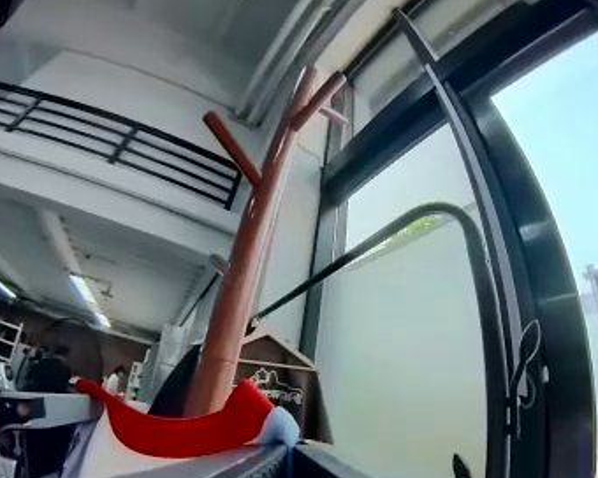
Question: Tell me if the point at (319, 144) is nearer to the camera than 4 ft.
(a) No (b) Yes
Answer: a

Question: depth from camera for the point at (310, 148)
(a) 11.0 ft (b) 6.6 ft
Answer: b

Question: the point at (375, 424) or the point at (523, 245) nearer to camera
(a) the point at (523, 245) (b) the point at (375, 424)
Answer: a

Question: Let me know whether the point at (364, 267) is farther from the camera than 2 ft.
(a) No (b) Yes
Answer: b

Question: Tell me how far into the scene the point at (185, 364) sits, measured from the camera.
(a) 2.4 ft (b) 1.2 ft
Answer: a

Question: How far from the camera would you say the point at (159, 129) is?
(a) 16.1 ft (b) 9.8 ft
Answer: b

